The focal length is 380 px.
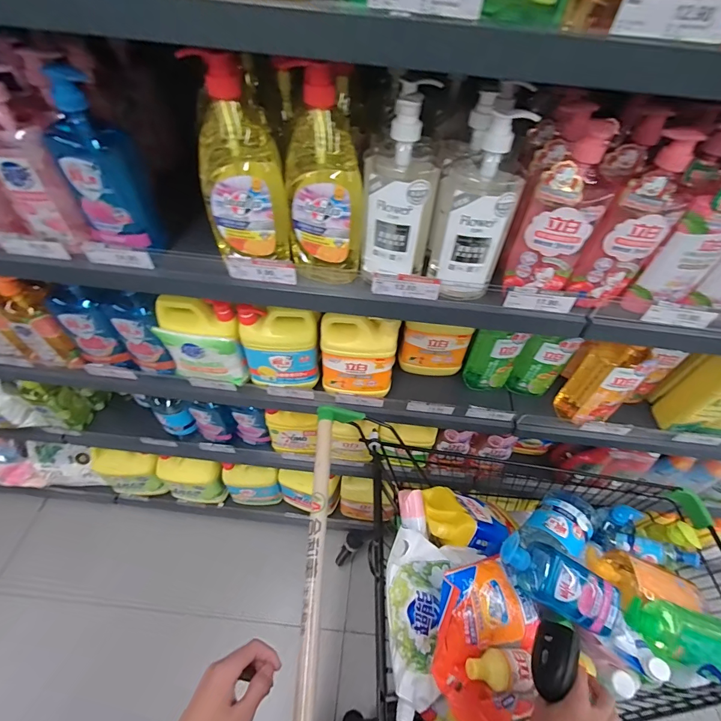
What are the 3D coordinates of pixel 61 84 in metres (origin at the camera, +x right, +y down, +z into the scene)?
(-0.365, -0.337, 0.488)

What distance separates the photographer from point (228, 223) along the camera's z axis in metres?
0.564

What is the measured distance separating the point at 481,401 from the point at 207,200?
71.7 centimetres

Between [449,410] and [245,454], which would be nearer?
[449,410]

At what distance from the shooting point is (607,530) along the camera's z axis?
0.891 m

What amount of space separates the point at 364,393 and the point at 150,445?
2.409ft

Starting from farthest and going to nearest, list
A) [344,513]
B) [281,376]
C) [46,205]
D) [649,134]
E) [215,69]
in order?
[344,513] > [281,376] > [46,205] > [649,134] > [215,69]

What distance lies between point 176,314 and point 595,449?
3.453 ft

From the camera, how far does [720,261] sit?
540 mm

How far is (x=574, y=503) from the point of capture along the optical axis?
0.871 meters

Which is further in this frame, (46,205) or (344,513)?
(344,513)

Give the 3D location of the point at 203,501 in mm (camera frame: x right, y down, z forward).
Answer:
(-570, 517, 1393)

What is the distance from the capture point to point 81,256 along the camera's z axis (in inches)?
26.20

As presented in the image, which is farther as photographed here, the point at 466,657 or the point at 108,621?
the point at 108,621

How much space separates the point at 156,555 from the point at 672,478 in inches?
72.35

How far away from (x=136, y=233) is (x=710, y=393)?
3.624 ft

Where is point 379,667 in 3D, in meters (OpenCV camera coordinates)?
(0.029, 0.448, 0.539)

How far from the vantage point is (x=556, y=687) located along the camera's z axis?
0.499 m

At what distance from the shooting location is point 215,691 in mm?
423

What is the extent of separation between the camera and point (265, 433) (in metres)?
1.096

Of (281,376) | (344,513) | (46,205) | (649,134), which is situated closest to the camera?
(649,134)

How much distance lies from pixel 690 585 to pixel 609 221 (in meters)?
0.849

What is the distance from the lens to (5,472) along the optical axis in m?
1.405
